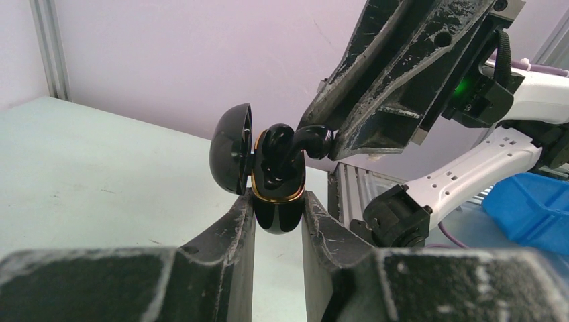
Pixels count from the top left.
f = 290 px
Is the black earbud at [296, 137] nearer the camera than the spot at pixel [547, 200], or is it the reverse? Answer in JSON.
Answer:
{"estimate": "black earbud at [296, 137]"}
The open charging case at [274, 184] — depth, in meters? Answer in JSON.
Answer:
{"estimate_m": 0.115}
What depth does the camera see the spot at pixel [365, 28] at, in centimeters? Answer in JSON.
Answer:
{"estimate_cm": 14.4}
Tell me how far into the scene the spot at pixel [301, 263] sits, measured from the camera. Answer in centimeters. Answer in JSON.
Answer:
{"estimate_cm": 46.2}
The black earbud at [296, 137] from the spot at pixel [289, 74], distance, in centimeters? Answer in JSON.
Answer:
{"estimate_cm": 56.5}
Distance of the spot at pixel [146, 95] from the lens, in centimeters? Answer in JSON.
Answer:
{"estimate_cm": 70.4}
